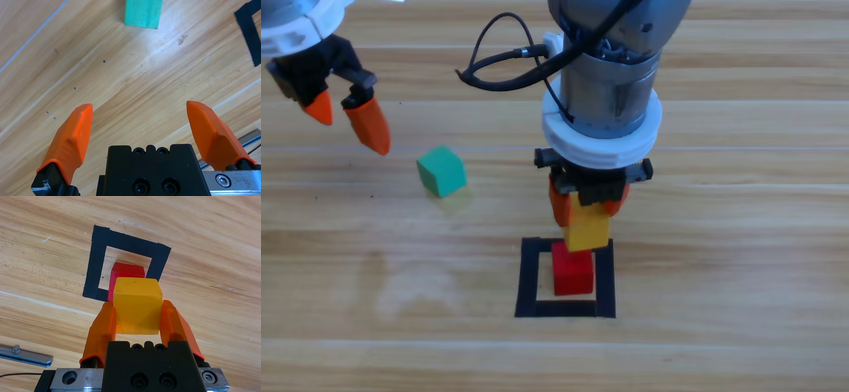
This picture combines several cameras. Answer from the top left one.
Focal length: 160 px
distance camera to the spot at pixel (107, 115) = 0.293 metres
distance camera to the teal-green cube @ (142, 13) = 0.182 metres
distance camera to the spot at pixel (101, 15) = 0.216 metres
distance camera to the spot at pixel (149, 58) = 0.250 metres
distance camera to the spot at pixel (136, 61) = 0.251 metres
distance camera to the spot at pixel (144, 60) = 0.251 metres
